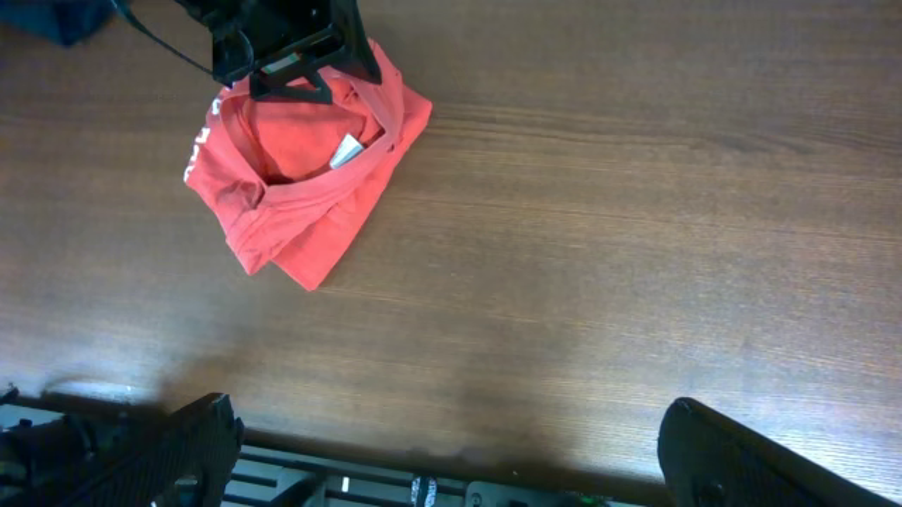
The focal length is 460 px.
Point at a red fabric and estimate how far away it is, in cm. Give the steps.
Position in the image: (292, 204)
Edges: (218, 98), (377, 200)
Apparent span = √((377 − 218)² + (200 − 98)²) = 189 px
Actual span ≈ 17.6 cm
Depth = focal length × actual span ÷ apparent span = 460 × 17.6 ÷ 189 = 42.8 cm
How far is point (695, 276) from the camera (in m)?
0.412
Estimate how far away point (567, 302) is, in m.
0.427
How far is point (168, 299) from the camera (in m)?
0.493
